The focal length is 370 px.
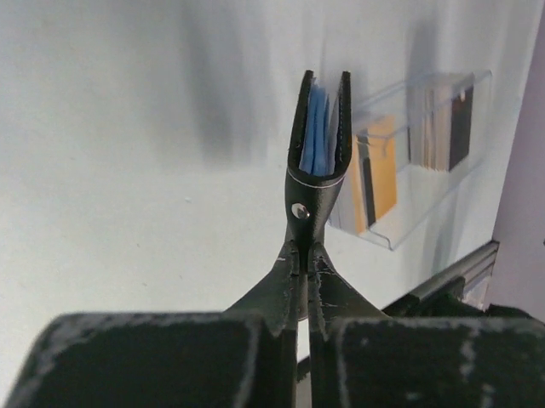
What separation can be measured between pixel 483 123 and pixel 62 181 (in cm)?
54.6

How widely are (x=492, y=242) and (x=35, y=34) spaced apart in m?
0.820

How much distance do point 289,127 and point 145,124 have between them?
10.2 cm

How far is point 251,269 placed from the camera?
0.884ft

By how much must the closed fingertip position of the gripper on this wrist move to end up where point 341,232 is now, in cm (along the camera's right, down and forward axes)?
(5.1, 0.7, 18.8)

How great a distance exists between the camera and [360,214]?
0.292m

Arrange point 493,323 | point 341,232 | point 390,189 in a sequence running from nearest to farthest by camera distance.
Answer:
point 493,323
point 390,189
point 341,232

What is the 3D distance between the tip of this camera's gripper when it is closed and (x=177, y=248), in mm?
103

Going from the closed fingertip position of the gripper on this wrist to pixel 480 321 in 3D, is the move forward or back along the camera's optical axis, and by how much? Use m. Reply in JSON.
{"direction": "back", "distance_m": 0.116}

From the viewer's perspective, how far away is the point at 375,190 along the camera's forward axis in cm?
29.9

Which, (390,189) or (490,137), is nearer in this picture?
(390,189)

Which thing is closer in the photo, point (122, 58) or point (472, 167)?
point (122, 58)

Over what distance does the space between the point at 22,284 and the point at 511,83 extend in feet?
2.230

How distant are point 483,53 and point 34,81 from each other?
0.507 metres

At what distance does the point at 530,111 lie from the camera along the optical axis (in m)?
0.662

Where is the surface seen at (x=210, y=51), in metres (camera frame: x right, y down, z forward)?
(-0.034, -0.085, 0.207)

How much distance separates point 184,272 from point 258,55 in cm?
14.1

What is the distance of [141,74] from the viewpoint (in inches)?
7.33

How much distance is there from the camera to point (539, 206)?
676 millimetres

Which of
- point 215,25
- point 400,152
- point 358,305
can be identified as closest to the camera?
point 358,305

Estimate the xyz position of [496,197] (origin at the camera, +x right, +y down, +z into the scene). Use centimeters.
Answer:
(43.4, -1.2, 66.5)

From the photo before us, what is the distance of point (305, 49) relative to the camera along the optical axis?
0.829 ft

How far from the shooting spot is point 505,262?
73.8 centimetres

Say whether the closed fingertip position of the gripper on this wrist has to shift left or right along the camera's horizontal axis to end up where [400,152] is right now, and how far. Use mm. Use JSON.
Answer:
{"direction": "right", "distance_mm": 121}

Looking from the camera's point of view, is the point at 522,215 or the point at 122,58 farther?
the point at 522,215

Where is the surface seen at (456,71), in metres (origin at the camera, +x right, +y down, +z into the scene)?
(0.221, -0.160, 0.418)

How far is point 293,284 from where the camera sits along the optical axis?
100 mm
